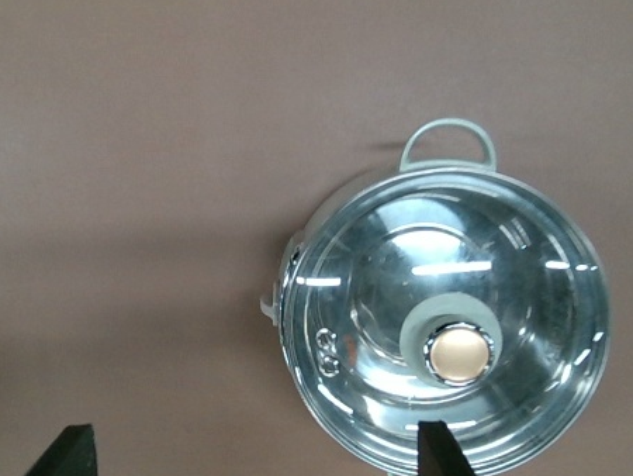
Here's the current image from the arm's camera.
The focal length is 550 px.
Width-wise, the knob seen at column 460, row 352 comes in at 0.04 metres.
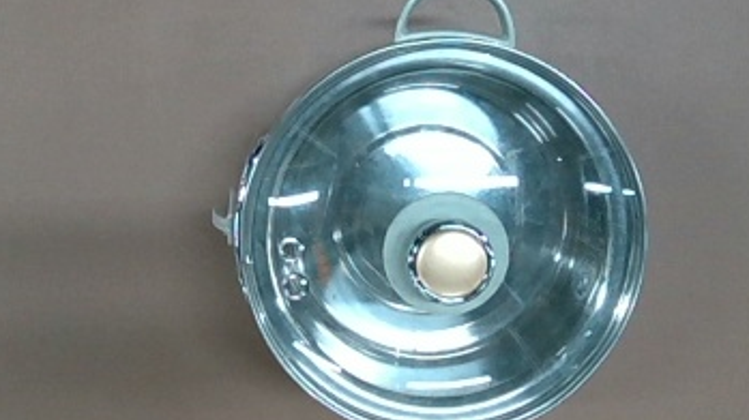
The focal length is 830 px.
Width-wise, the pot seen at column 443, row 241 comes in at 0.24 metres.
